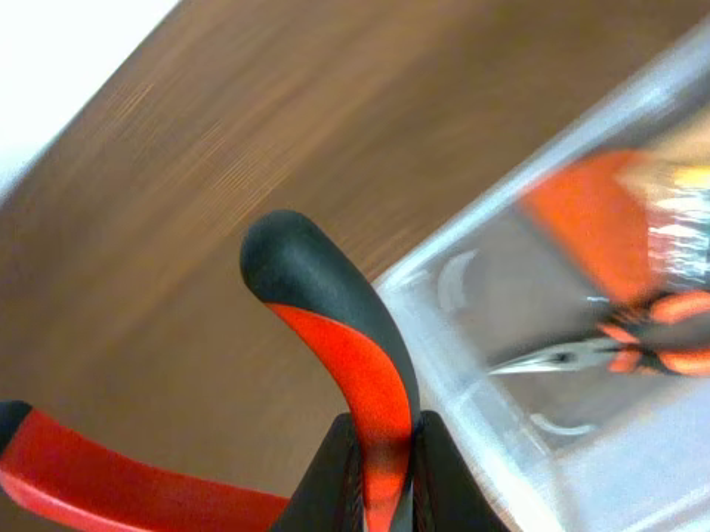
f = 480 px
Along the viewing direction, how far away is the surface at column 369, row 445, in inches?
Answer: 3 inches
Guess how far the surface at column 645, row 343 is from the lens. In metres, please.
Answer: 0.30 metres
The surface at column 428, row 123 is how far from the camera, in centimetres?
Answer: 32 centimetres
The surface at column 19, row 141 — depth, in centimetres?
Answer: 37 centimetres
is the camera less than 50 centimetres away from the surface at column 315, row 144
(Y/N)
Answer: Y
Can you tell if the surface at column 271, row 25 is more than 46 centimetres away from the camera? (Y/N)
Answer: N
